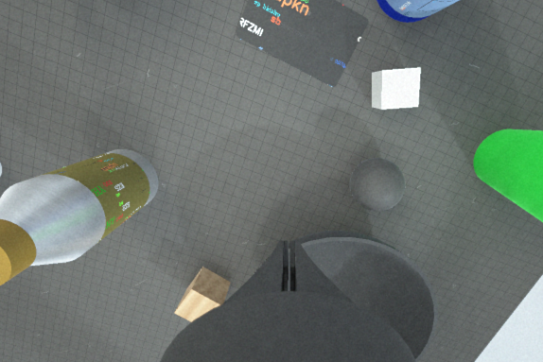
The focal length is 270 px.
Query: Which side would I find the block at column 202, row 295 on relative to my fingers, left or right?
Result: left
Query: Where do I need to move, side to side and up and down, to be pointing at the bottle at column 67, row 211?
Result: left by 12.3 cm, up by 1.4 cm
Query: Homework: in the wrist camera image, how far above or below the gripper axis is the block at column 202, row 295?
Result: down by 9.3 cm
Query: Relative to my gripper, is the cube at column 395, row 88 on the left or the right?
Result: right
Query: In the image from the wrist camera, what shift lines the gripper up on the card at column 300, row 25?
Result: right by 0.9 cm, up by 12.5 cm
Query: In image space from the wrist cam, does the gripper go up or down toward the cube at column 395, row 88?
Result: up
